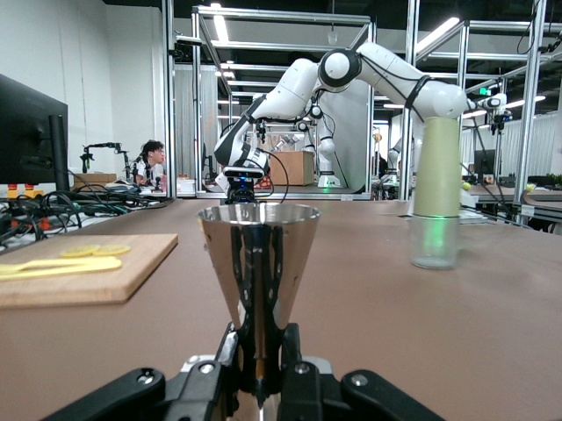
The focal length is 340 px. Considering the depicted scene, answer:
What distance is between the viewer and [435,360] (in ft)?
0.897

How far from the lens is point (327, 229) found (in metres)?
0.896

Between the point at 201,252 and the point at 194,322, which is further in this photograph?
the point at 201,252

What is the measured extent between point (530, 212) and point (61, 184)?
79.98 inches

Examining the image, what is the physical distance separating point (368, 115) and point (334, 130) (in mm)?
807

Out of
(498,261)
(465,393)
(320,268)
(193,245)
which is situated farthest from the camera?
(193,245)

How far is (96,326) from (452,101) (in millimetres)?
957

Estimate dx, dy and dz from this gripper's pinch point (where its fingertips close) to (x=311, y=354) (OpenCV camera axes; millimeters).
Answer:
(33, 54, 116)

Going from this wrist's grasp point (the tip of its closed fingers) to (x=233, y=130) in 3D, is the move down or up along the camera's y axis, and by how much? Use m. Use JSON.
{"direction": "up", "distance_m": 0.319}

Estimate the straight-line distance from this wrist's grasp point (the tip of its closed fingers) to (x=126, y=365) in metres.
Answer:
0.160

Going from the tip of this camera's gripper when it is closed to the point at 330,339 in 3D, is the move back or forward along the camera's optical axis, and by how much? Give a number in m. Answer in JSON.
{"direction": "forward", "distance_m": 0.142}

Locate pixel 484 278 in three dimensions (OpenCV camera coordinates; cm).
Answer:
(28.7, 9.2, 48.5)

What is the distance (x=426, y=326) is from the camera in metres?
0.334

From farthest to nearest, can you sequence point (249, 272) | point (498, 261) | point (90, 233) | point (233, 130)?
point (233, 130) > point (90, 233) > point (498, 261) > point (249, 272)

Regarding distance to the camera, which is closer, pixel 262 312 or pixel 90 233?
pixel 262 312

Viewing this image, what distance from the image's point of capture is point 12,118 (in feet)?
3.326

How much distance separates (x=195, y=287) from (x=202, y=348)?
0.528ft

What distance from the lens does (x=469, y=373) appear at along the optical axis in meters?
0.256

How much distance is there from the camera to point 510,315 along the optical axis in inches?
14.15

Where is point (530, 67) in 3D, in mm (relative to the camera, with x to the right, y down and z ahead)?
(1231, -736, 1684)

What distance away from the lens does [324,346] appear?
0.965 feet

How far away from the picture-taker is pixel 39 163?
3.759 feet

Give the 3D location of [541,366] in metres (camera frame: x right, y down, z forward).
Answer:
(0.202, 0.120, 0.266)

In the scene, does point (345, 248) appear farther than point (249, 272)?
Yes

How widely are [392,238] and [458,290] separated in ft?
1.139

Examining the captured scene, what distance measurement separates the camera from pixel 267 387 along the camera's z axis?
0.134m

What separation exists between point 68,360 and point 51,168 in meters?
1.183
